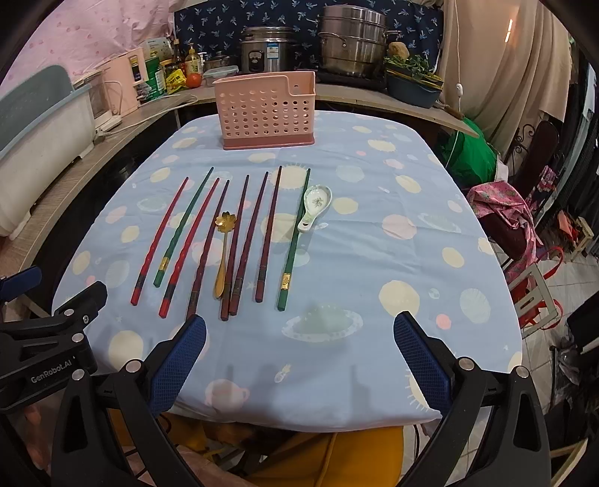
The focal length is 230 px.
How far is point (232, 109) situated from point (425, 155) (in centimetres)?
41.6

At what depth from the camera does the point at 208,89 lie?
2.309 feet

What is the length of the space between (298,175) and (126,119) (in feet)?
2.138

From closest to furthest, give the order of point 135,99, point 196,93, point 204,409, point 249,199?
point 204,409 < point 249,199 < point 135,99 < point 196,93

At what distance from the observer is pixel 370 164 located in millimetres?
382

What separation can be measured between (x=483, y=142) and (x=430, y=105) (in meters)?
0.348

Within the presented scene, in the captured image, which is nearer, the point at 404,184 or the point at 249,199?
the point at 249,199

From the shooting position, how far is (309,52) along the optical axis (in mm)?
904

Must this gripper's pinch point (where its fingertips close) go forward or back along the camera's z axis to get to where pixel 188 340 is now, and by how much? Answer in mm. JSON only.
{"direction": "back", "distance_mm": 40}

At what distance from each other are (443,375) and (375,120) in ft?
2.201

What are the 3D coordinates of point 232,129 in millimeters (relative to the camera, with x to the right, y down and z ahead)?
(-132, -235, 389)

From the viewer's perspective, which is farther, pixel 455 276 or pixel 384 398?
pixel 455 276

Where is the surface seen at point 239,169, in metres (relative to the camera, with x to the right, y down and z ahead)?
(-0.105, -0.139, 0.369)

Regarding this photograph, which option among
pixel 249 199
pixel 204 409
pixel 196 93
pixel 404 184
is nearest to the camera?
pixel 204 409

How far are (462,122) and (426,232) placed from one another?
787 millimetres

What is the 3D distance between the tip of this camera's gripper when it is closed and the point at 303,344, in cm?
8.4

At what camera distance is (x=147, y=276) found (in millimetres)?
238

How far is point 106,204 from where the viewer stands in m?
0.328

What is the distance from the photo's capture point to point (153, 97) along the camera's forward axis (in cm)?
63.8

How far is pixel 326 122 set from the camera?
1.682 ft

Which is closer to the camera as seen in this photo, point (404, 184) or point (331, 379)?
point (331, 379)

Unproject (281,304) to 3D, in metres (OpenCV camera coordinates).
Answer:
(-0.019, 0.051, 0.219)

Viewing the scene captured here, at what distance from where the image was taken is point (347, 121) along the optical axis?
0.530 m

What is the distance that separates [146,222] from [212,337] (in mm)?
218

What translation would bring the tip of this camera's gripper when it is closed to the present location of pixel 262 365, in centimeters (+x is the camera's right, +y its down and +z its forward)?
(-3.5, 6.3, 5.7)

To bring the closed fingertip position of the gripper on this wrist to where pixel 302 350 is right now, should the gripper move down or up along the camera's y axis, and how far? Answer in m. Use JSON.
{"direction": "down", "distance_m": 0.052}

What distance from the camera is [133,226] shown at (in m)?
0.290
